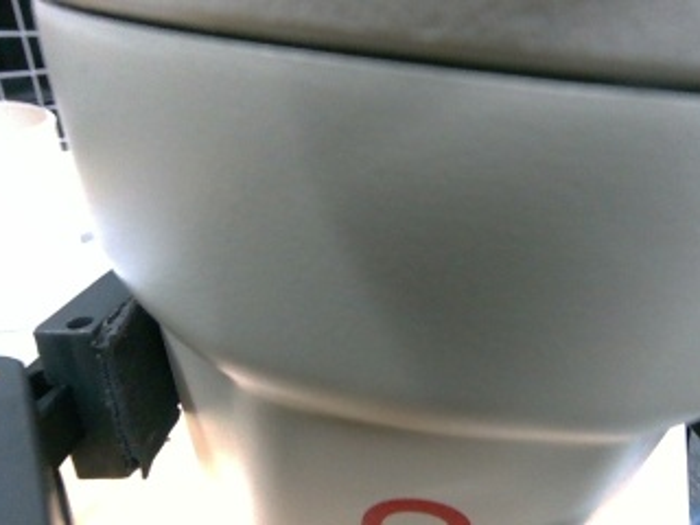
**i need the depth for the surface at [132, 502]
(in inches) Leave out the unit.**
8.0

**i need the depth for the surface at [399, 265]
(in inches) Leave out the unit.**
1.8

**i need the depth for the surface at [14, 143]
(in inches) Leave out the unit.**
8.5

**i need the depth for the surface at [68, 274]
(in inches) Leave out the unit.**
10.5

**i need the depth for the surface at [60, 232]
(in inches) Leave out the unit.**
10.0

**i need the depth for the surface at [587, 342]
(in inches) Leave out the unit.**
1.8

